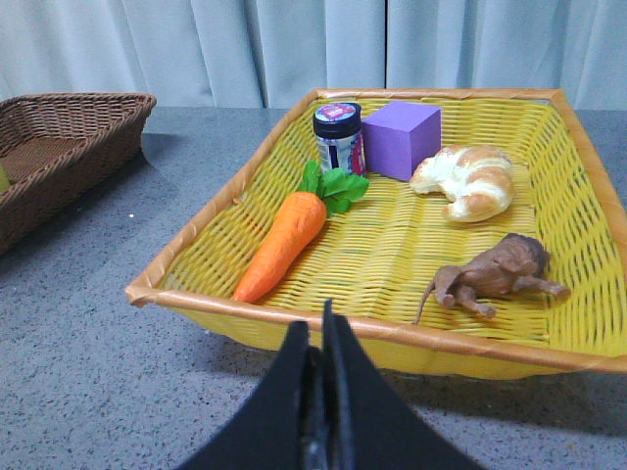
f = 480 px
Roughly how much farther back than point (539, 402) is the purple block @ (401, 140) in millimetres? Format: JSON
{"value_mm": 196}
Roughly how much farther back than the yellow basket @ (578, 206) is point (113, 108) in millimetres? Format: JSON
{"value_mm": 289}
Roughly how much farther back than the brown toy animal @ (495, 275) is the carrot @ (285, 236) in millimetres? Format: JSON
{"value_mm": 53}
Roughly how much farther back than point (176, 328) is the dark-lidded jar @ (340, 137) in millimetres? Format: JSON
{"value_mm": 103}
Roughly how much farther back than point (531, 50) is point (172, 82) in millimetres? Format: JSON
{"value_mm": 147}
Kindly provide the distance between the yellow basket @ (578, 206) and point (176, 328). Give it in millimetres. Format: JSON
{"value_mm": 318}
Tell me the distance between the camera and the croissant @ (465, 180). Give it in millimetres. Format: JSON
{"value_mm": 438}
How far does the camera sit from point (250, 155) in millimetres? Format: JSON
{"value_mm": 622}
